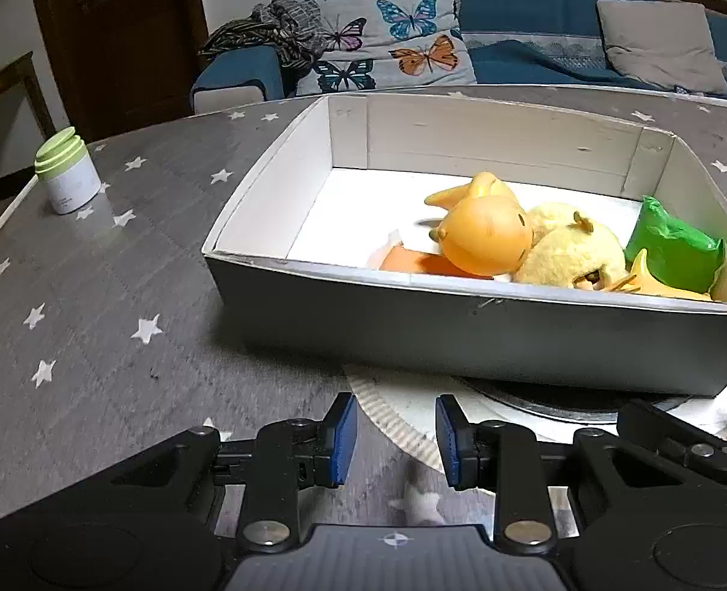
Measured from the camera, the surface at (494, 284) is 17.1cm away.
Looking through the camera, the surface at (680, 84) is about 137.3cm away.
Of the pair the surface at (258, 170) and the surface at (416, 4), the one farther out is the surface at (416, 4).
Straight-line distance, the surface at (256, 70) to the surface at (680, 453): 127.5cm.
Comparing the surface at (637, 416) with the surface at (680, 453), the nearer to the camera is the surface at (680, 453).
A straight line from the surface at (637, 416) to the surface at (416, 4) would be 156.0cm long.
